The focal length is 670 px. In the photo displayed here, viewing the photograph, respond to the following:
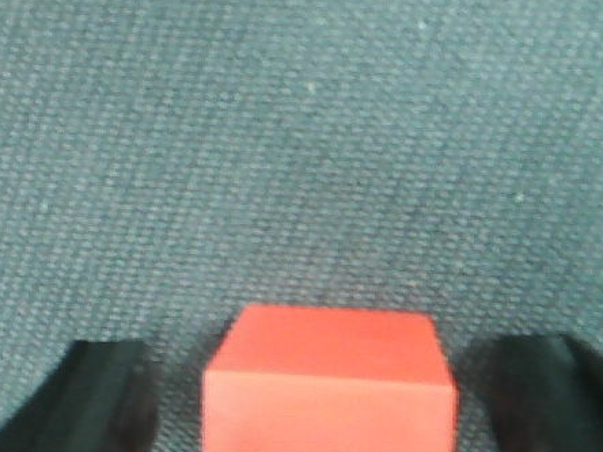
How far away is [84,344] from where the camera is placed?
0.110 metres

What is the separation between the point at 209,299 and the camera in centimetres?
12.3

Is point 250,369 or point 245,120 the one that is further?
point 245,120

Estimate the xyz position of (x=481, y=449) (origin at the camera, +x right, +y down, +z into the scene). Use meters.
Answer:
(0.033, 0.041, 0.125)

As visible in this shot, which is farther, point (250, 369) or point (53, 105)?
point (53, 105)

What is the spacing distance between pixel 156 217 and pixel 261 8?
4.1 cm

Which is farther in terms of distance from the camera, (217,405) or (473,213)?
(473,213)

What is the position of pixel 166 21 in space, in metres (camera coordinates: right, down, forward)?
(-0.023, -0.035, 0.115)

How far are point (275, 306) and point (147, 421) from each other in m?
0.029

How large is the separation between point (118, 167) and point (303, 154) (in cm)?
3.3

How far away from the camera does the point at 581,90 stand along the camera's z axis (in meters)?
0.113

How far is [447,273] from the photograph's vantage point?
0.120 meters

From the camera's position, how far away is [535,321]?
120 millimetres

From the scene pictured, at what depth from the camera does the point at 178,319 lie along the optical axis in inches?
4.86

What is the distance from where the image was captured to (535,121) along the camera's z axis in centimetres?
11.5

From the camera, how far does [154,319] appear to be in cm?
12.4

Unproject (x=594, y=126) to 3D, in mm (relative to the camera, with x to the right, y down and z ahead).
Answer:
(50, -17, 114)

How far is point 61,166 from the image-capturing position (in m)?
0.120

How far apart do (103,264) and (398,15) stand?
0.068m
